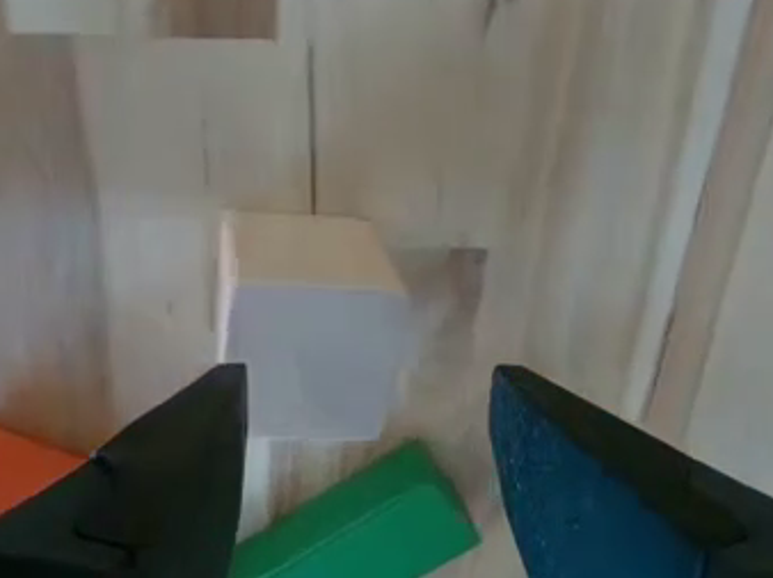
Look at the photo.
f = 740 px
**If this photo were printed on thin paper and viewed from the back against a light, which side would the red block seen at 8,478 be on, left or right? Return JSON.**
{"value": "right"}

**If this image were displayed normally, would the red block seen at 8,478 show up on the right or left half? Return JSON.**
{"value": "left"}

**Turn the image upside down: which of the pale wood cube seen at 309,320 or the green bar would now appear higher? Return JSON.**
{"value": "the green bar"}

